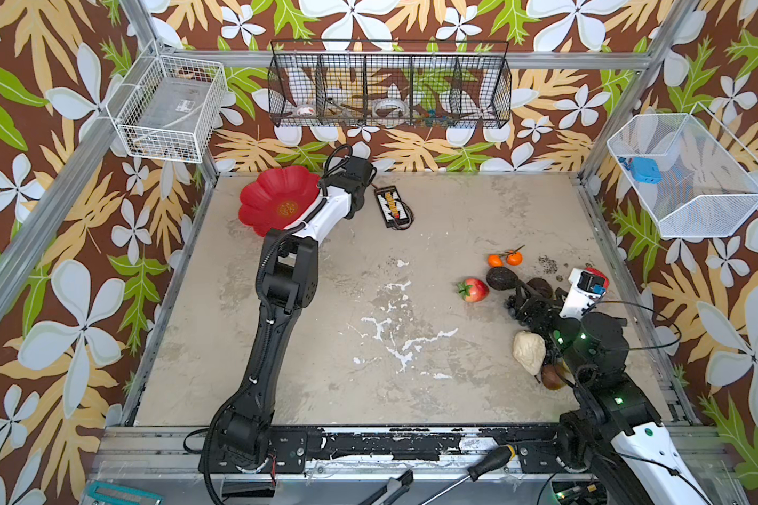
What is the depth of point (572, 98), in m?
1.056
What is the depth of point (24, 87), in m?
0.592
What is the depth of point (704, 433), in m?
0.798
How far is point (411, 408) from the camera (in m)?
0.811
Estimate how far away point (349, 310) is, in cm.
95.1
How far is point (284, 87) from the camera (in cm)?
98.2
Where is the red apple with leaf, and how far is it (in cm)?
(472, 290), 93.0 cm
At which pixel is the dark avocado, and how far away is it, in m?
(501, 278), 0.943 m
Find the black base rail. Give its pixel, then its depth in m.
(457, 450), 0.764 m
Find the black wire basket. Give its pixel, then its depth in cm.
(424, 85), 99.3 cm
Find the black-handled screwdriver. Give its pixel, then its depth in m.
(491, 463), 0.730 m
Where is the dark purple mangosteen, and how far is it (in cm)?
(540, 285), 93.2 cm
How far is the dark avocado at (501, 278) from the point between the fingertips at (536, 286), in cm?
14.9
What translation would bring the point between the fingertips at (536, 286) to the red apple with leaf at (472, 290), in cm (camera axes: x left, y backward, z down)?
10.0, -13.2, 3.4
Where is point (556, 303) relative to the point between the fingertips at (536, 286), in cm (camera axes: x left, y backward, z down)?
0.2, 9.3, 1.3
